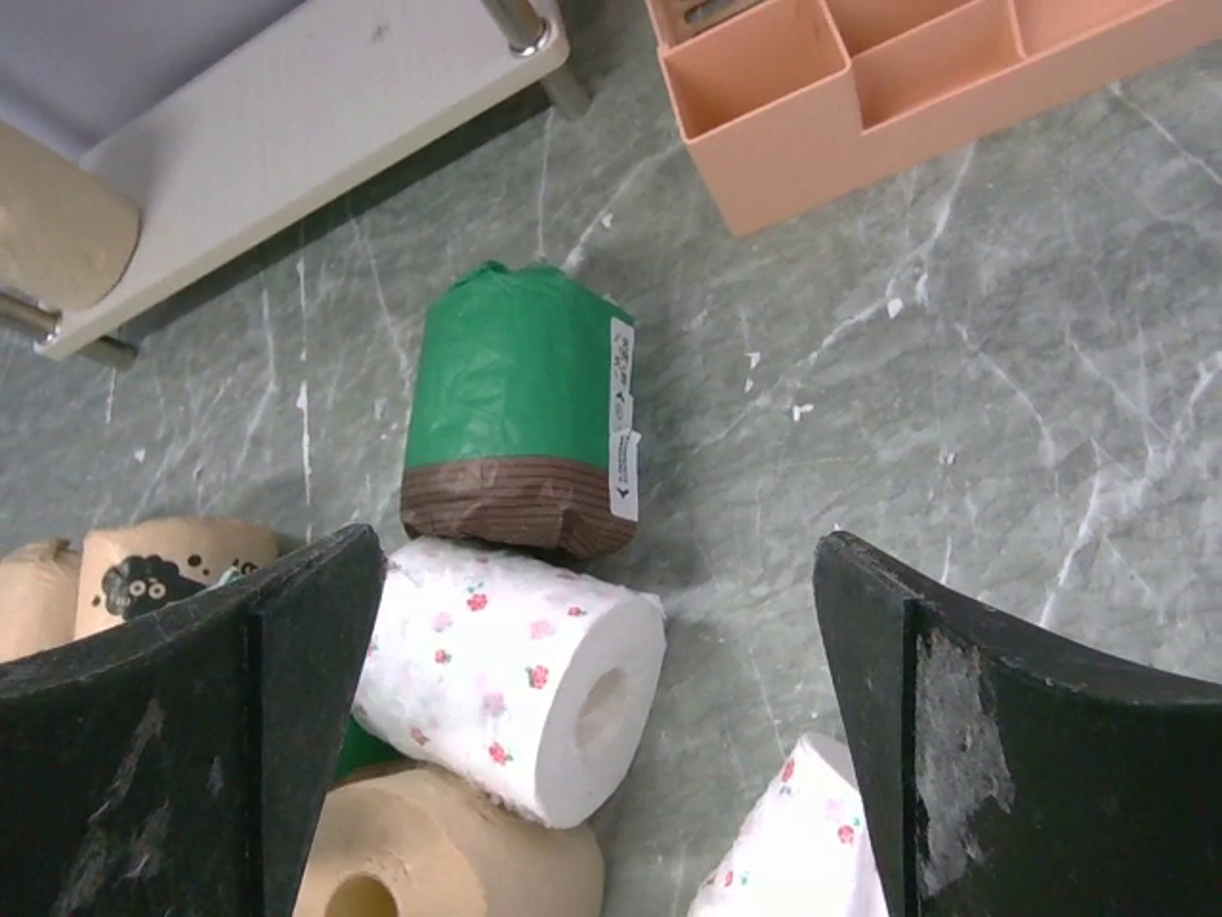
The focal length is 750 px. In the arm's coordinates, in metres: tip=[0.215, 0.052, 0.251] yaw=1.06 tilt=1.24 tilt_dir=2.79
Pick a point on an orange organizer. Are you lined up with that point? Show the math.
Orange organizer: pixel (808, 100)
Where the gripper would land if it went straight down: (831, 634)
Offset right in the picture ≈ 0.025 m (as if seen from straight overhead; perspective puts the point's pixel left of the landing spot)
Offset up in the picture ≈ 0.240 m
Picture right, in the arm's axes = (cos(yaw), sin(yaw)) = (cos(1.06), sin(1.06)) = (0.489, 0.872)
Picture up, in the arm's axes = (-sin(yaw), cos(yaw)) = (-0.872, 0.489)
Move = offset right × picture right + offset up × picture up = 0.025 × (0.489, 0.872) + 0.240 × (-0.872, 0.489) = (-0.197, 0.139) m
Goal = tip + move = (0.215, 0.052) + (-0.197, 0.139) = (0.018, 0.191) m
Distance to move = √((-0.197)² + 0.139²) = 0.241 m
Lined up (within 0.02 m)? 0.241 ≥ 0.02, so no
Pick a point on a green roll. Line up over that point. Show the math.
Green roll: pixel (520, 457)
Where the gripper would land if it went straight down: (831, 634)
Offset right in the picture ≈ -0.115 m
Offset up in the picture ≈ 0.075 m
Picture right, in the arm's axes = (cos(yaw), sin(yaw)) = (cos(1.06), sin(1.06)) = (0.489, 0.872)
Picture up, in the arm's axes = (-sin(yaw), cos(yaw)) = (-0.872, 0.489)
Move = offset right × picture right + offset up × picture up = -0.115 × (0.489, 0.872) + 0.075 × (-0.872, 0.489) = (-0.122, -0.064) m
Goal = tip + move = (0.215, 0.052) + (-0.122, -0.064) = (0.093, -0.012) m
Distance to move = √((-0.122)² + (-0.064)²) = 0.138 m
Lined up already (within 0.02 m)? 0.138 ≥ 0.02, so no
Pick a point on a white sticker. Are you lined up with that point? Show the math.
White sticker: pixel (625, 501)
Where the gripper would land if it went straight down: (831, 634)
Offset right in the picture ≈ -0.084 m
Offset up in the picture ≈ 0.062 m
Picture right, in the arm's axes = (cos(yaw), sin(yaw)) = (cos(1.06), sin(1.06)) = (0.489, 0.872)
Picture up, in the arm's axes = (-sin(yaw), cos(yaw)) = (-0.872, 0.489)
Move = offset right × picture right + offset up × picture up = -0.084 × (0.489, 0.872) + 0.062 × (-0.872, 0.489) = (-0.095, -0.043) m
Goal = tip + move = (0.215, 0.052) + (-0.095, -0.043) = (0.120, 0.009) m
Distance to move = √((-0.095)² + (-0.043)²) = 0.104 m
Lined up (within 0.02 m)? 0.104 ≥ 0.02, so no
